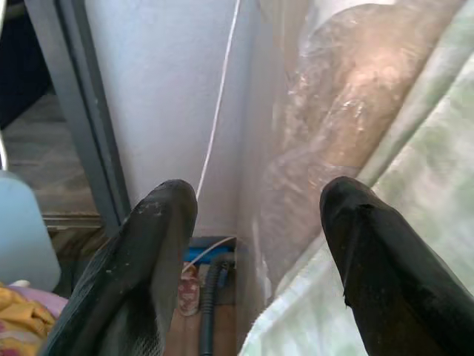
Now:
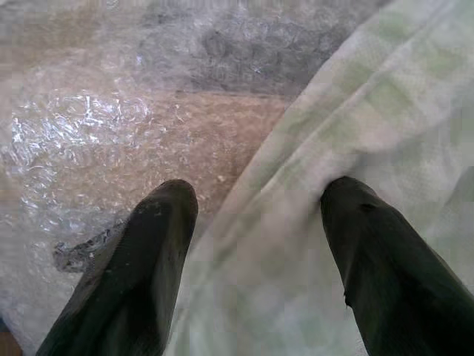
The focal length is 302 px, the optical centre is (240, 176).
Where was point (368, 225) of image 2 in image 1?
on the gripper
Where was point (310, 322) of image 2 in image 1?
out of view
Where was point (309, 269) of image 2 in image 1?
out of view
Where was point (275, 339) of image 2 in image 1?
out of view
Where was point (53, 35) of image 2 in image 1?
out of view
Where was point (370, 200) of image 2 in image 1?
on the gripper
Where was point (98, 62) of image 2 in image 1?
out of view
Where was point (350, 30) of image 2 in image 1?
out of view
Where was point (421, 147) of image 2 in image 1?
out of view
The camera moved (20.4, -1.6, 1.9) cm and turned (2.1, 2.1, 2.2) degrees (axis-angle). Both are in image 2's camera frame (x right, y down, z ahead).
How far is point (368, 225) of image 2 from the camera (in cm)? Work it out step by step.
In image 1: it moves with the camera, so can't triangulate
Estimated depth ≈ 7.1 cm
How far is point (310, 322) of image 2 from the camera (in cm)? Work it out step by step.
In image 1: out of view, so can't triangulate
Estimated depth ≈ 11.1 cm
